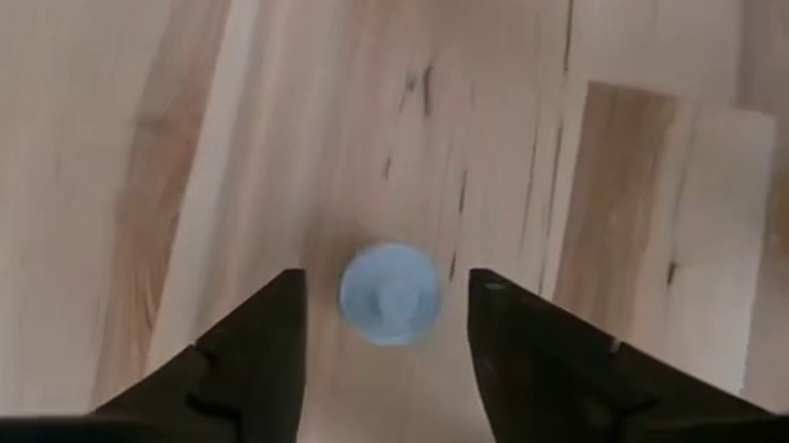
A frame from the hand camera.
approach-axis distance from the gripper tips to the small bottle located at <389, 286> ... 12mm
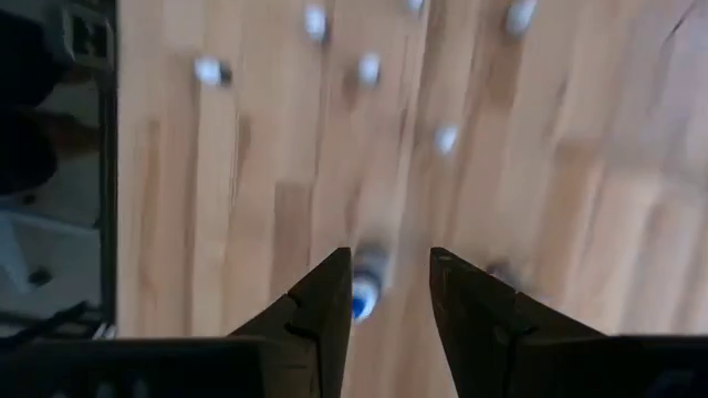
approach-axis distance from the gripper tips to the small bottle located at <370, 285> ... 145mm
